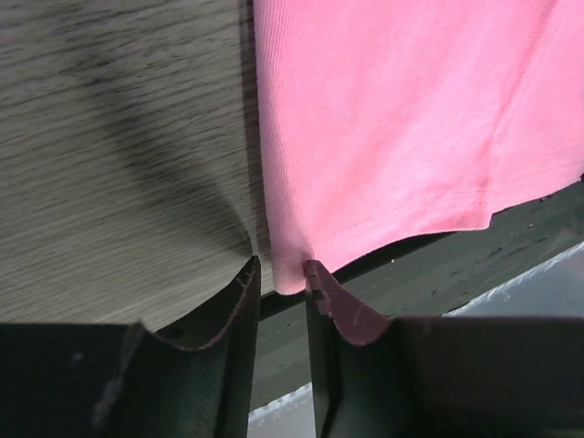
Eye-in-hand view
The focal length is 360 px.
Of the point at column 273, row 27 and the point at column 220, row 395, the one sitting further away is the point at column 273, row 27.
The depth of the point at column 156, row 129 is 4.0 inches.
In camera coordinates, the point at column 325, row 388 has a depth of 3.5 inches.
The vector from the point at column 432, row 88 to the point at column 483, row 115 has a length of 1.4 inches.
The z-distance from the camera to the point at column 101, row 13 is 3.1 inches.
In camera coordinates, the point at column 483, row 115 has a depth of 5.8 inches.
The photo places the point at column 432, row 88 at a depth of 5.0 inches.
